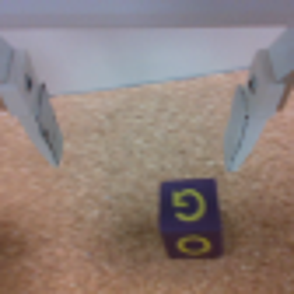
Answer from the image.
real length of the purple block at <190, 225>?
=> Looks like 4.5cm.
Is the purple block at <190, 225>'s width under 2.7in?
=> Yes
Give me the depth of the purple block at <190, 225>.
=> It's 20.2cm away.
